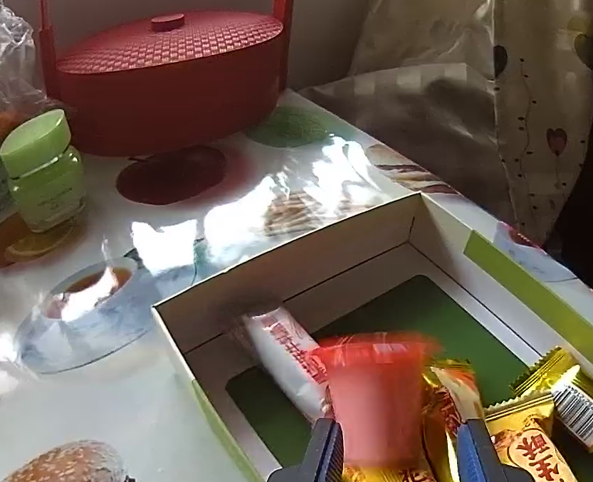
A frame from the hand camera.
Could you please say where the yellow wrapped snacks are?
The yellow wrapped snacks are in the open box.
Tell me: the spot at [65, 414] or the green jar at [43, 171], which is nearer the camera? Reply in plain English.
Looks like the spot at [65, 414].
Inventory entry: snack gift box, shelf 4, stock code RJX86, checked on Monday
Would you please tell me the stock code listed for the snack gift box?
The stock code listed for the snack gift box is RJX86.
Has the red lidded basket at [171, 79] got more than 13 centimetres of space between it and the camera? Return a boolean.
True
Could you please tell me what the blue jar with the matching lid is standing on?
The jar is actually green, and it is standing on the table with the printed covering.
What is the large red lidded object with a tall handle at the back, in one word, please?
Basket
